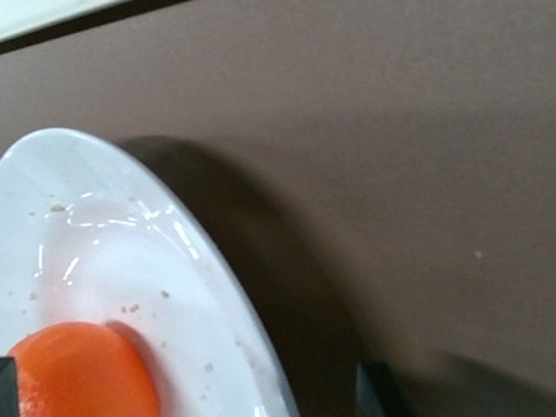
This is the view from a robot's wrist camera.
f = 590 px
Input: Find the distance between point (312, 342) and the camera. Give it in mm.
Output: 195 mm
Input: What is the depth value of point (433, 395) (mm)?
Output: 169 mm
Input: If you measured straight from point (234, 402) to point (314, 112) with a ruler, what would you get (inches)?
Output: 4.5 in
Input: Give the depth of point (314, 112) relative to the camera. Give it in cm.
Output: 17.2 cm
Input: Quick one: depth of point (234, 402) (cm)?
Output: 22.2 cm
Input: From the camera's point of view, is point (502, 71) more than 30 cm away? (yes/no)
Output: no
